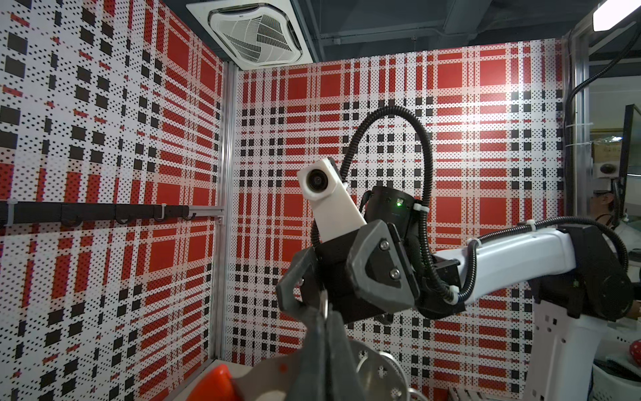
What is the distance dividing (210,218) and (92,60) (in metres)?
0.450

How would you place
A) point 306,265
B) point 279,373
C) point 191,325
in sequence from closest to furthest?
point 279,373 < point 306,265 < point 191,325

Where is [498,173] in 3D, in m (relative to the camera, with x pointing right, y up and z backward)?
(0.486, 0.066, -0.633)

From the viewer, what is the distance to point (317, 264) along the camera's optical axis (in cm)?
21.2

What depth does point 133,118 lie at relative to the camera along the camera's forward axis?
50.1 cm

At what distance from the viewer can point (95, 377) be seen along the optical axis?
0.467 metres

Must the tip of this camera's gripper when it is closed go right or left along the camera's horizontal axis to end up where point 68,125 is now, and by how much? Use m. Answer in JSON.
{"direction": "left", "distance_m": 0.451}

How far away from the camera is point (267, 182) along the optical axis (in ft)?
2.554

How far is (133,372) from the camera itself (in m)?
0.539

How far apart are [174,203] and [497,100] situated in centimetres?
94.3

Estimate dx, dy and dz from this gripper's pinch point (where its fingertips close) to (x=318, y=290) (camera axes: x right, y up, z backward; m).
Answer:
(-0.005, -0.024, -0.101)

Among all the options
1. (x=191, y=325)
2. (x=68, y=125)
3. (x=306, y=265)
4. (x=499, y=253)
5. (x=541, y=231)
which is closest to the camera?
(x=306, y=265)

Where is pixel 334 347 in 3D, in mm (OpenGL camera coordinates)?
(3, -51, -82)

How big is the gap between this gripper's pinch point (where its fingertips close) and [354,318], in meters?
0.115

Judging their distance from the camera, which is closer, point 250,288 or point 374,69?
point 374,69

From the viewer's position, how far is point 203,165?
711mm

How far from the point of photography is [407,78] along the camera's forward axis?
0.695 meters

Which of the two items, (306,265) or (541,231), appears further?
(541,231)

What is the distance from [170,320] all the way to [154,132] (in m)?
0.475

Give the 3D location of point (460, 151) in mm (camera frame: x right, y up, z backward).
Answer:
(393, 128, -655)

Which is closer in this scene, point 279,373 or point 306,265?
point 279,373

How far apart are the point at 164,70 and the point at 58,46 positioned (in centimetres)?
20.9

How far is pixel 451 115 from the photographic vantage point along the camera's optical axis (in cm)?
66.4

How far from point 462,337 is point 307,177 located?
2.288 feet

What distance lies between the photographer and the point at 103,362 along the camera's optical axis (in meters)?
0.480

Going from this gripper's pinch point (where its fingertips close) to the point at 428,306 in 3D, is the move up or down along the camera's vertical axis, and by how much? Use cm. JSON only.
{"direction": "down", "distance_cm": 6.3}

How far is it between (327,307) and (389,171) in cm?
57.1
